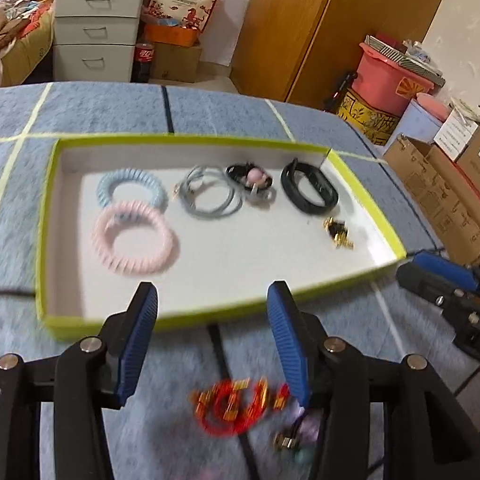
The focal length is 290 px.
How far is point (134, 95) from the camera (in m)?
0.329
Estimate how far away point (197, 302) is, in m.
0.178
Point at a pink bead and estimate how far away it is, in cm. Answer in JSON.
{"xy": [251, 177], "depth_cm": 25.7}
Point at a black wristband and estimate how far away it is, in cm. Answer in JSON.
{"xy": [288, 182], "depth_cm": 26.3}
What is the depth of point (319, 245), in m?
0.238
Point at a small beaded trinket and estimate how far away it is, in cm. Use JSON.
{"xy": [298, 436], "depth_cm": 12.6}
